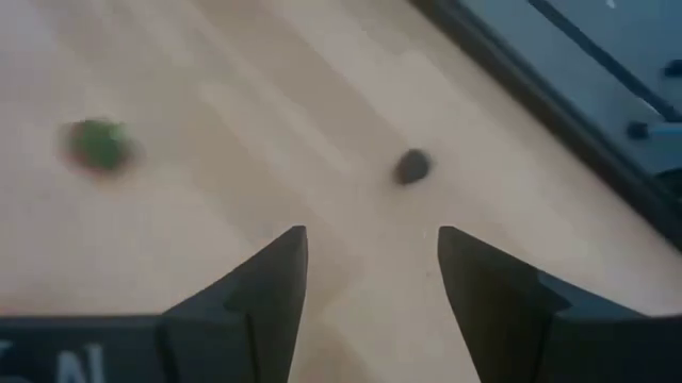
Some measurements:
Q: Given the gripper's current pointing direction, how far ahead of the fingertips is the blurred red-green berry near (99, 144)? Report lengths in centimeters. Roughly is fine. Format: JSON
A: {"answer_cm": 11}
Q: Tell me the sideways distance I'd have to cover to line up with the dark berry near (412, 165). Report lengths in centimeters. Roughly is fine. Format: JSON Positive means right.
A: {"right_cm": 4}
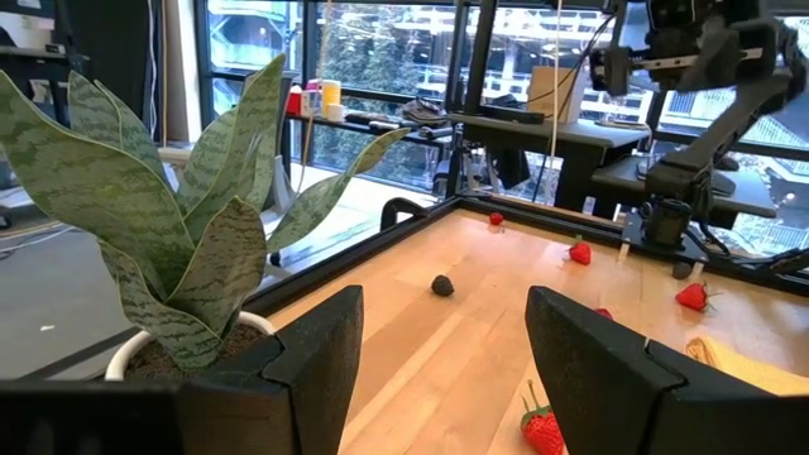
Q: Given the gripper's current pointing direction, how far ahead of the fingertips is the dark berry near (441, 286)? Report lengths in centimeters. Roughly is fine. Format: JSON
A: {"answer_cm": 35}
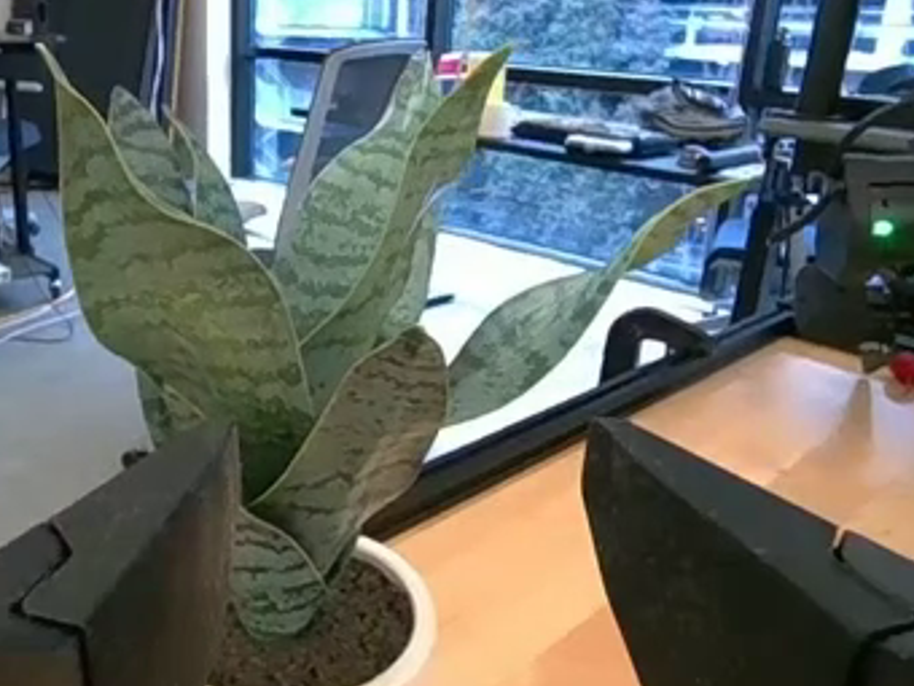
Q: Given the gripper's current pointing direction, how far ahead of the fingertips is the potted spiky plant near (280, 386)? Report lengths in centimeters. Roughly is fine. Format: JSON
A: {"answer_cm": 9}
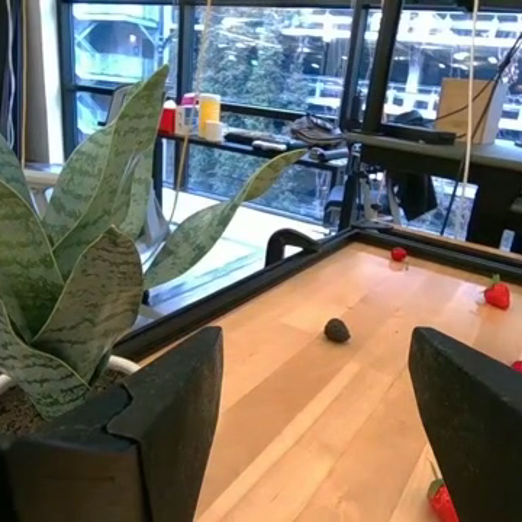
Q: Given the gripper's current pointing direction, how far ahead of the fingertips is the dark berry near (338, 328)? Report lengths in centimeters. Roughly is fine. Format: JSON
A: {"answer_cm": 35}
